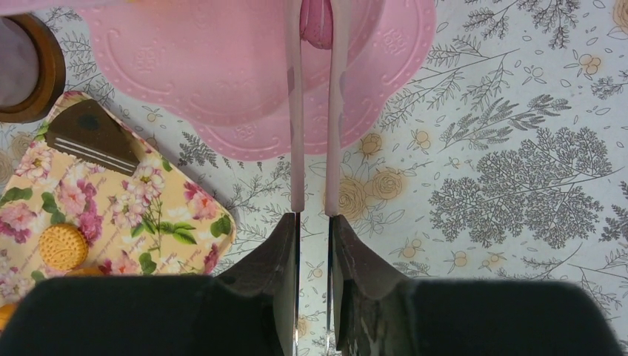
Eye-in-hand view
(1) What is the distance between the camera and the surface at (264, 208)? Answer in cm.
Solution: 30.8 centimetres.
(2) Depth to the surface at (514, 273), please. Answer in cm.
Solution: 29.1 centimetres.
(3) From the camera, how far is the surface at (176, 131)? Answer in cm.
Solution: 30.6 centimetres.
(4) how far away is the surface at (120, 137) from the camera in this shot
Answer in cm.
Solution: 29.2 centimetres.
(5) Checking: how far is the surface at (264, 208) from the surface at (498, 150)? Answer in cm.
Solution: 21.6 centimetres.
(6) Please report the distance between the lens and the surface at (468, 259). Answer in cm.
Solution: 29.4 centimetres.
